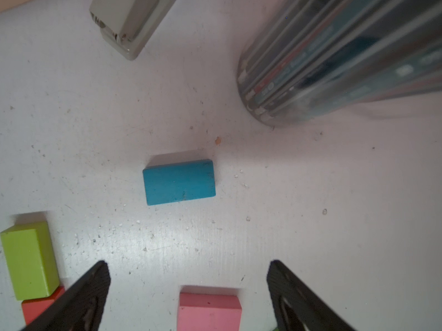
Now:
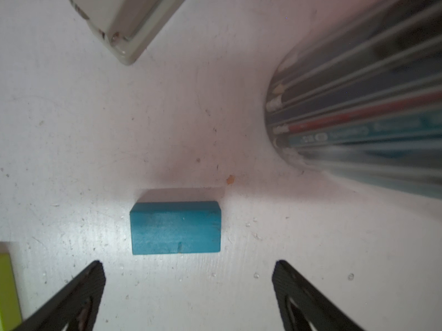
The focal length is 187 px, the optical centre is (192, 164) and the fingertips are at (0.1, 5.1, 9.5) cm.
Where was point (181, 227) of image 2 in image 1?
[183, 179]
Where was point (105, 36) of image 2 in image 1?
[117, 37]
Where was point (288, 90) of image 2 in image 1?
[249, 62]
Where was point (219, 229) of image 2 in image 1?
[213, 180]
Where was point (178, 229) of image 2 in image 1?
[181, 181]
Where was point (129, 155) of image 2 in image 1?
[137, 129]
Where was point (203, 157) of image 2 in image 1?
[195, 125]
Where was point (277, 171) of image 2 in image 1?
[254, 130]
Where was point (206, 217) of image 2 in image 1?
[202, 168]
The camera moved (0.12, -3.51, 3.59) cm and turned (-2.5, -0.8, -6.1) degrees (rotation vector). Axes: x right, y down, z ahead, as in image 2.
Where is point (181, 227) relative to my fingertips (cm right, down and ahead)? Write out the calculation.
Match in image 1: (183, 179)
Lens distortion: small
With the camera's turn undone = (183, 179) rotated by (2.5, 0.8, 6.1) degrees = (185, 170)
Shift in y = 170 - 227 = -57 px
Pixels from centre = 170 - 164 = 6 px
Depth = (focal length * move down - pixels from centre * move ahead) / shift = (187 * (-3.51) - 6 * 3.59) / (-57) = (-656.37 - 21.54) / (-57) = -677.91 / (-57) = 11.9 cm
Right of the camera: about -0.7 cm
Down from the camera: about 3.7 cm
From the fingertips = (right, down, depth) - fingertips = (-0.7, 3.7, 11.9) - (0.1, 5.1, 9.5) = (-0.8, -1.4, 2.4) cm
Is that point where the fingertips would close? no
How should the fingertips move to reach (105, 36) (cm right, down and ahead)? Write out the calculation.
Match in image 1: (117, 37)
Lens distortion: small
With the camera's turn undone = (117, 37) rotated by (2.5, 0.8, 6.1) degrees = (132, 18)
Shift in x = 132 - 105 = 27 px
Pixels from centre = 132 - 192 = -60 px
Depth = (focal length * move right - pixels from centre * move ahead) / shift = (187 * 0.12 - (-60) * 3.59) / 27 = (22.44 - (-215.4)) / 27 = 237.84 / 27 = 8.8 cm
Right of the camera: about -4.1 cm
Down from the camera: about -5.7 cm
From the fingertips = (right, down, depth) - fingertips = (-4.1, -5.7, 8.8) - (0.1, 5.1, 9.5) = (-4.2, -10.8, -0.7) cm
Is that point where the fingertips would close? no
